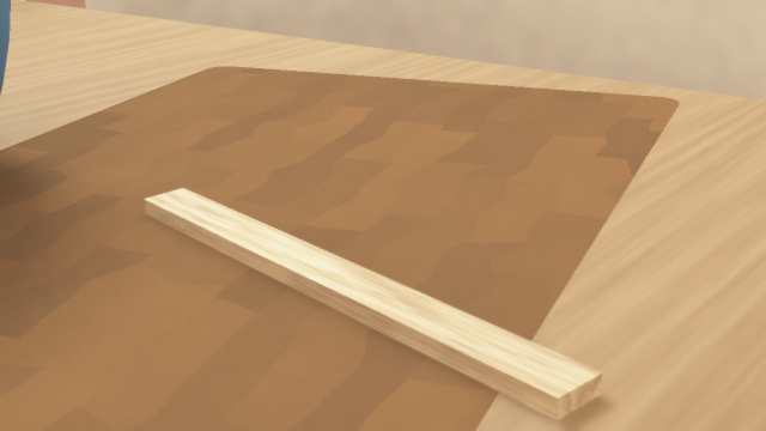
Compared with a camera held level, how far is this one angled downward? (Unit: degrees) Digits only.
21

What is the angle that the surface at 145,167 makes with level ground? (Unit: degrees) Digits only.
0

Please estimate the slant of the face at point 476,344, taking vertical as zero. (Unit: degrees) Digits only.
90

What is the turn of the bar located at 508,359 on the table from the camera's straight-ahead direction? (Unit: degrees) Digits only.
41

